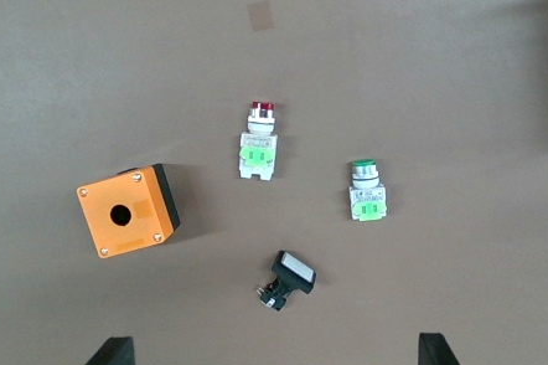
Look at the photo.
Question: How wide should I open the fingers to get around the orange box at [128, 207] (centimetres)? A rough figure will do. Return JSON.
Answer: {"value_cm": 9}

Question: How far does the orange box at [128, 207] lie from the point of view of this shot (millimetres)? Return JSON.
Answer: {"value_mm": 484}

